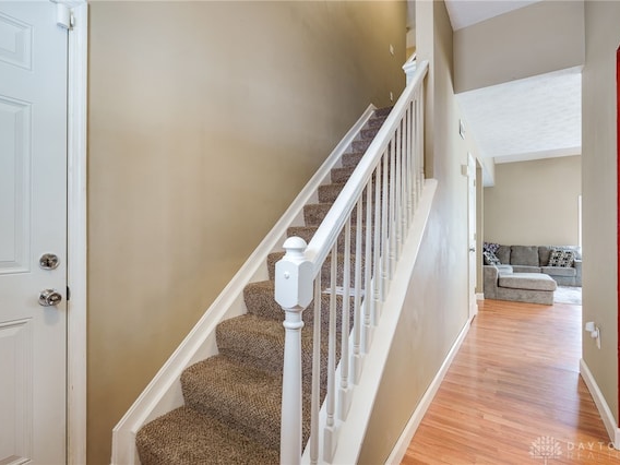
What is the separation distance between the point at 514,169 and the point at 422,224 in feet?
23.5

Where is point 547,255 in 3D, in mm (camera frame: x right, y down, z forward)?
(5038, 496, 6842)

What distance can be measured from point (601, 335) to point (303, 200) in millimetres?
2067

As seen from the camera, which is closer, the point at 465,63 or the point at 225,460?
the point at 225,460

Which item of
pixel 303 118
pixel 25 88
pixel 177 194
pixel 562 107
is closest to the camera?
pixel 25 88

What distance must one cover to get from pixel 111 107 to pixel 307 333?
138 cm

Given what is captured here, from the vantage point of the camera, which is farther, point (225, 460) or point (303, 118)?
point (303, 118)

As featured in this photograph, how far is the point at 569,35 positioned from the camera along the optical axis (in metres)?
2.31

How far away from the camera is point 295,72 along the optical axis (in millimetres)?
2477

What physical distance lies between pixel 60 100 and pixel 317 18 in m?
2.32

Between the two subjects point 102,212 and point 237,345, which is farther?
point 237,345

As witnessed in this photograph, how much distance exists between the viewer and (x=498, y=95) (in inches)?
110

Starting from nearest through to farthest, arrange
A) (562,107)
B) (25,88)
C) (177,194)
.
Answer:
1. (25,88)
2. (177,194)
3. (562,107)

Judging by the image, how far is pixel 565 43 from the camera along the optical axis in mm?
2324

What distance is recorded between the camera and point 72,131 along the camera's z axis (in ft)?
4.02

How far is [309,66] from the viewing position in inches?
104

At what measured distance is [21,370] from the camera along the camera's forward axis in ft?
3.71

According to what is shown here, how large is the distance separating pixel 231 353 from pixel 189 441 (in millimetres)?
453

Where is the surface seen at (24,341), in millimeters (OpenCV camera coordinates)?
(-1059, 402, 1136)

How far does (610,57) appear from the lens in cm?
177

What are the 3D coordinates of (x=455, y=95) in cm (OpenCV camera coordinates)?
(127, -120, 279)

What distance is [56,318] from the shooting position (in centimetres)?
121

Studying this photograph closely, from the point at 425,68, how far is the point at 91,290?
2.23 meters
